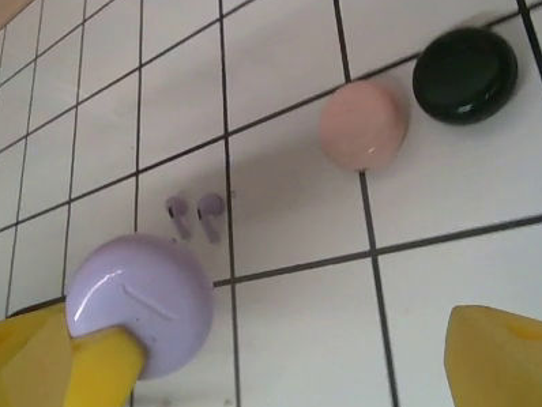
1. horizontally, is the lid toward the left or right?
Right
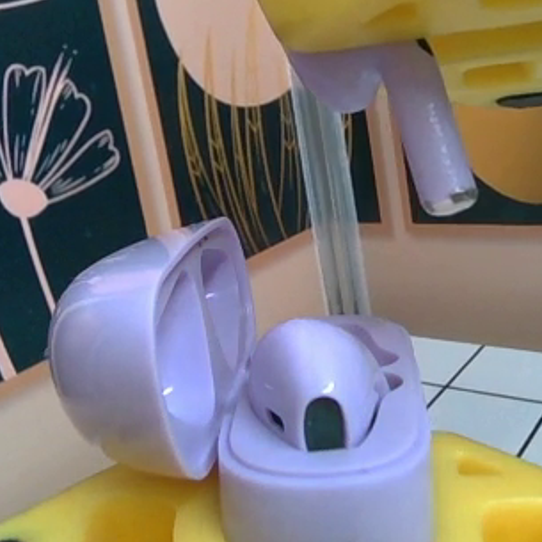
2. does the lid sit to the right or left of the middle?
Left
